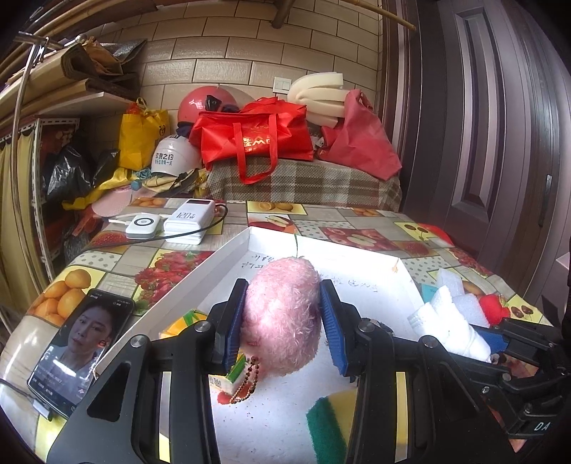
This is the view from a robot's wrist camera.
Out of the spot at pixel column 224, row 313 and the spot at pixel column 362, row 168, which is closer in? Answer in a sentence. -> I'd say the spot at pixel column 224, row 313.
What is the distance between the camera and the spot at pixel column 299, row 281? Answer in a sentence. -> The spot at pixel column 299, row 281 sits about 4.2 inches away.
Where along the depth axis is the spot at pixel column 363, row 196, counting from the camera? Answer in a sentence. -> Its depth is about 30.1 inches.
What is the distance between the camera and the spot at pixel column 131, row 322? Answer in a sentence. -> Its depth is about 6.9 inches.
